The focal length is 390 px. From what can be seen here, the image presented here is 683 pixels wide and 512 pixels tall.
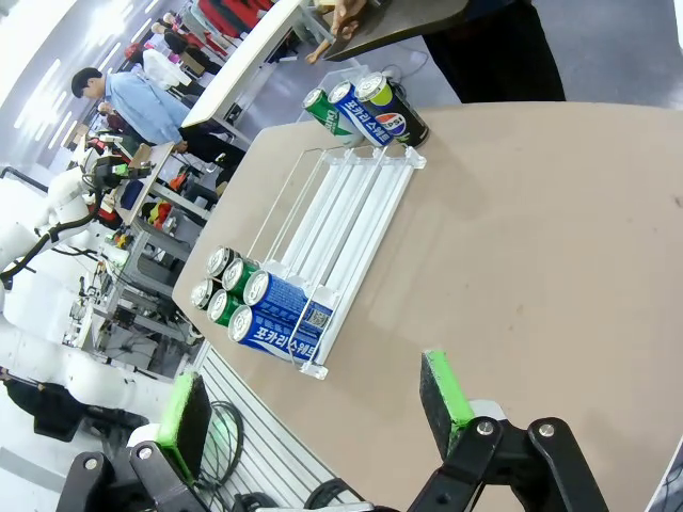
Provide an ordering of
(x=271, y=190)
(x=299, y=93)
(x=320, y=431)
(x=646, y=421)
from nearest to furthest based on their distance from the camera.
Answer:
(x=646, y=421) < (x=320, y=431) < (x=271, y=190) < (x=299, y=93)

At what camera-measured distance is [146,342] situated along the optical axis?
10.458ft

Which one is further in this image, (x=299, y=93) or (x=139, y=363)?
(x=299, y=93)

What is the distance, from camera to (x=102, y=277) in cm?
263.1

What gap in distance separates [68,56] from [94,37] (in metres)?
0.400

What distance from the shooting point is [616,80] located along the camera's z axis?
1.278 meters

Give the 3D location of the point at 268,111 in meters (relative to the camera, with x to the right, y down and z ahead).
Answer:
(-0.786, -1.632, 3.788)

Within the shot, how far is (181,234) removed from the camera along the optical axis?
12.563ft

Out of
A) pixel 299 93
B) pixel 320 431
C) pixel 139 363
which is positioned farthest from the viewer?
pixel 299 93

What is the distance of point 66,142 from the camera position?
3.848 metres

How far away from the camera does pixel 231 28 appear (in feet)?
12.405

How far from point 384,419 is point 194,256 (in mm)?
828

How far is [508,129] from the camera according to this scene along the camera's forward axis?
20.19 inches

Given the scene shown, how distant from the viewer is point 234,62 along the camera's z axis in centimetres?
205.1

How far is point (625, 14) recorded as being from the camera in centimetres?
131.5

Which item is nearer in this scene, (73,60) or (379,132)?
(379,132)

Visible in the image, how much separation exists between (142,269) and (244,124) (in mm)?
2190

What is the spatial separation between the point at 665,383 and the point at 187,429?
0.387 meters

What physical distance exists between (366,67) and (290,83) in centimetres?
139.9

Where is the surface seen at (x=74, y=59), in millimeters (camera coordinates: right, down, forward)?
(-3371, -2610, 3497)

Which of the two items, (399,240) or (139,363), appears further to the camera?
(139,363)

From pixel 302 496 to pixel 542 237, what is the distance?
0.619 meters

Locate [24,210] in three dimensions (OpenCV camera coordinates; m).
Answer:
(-3.074, -0.550, 2.797)
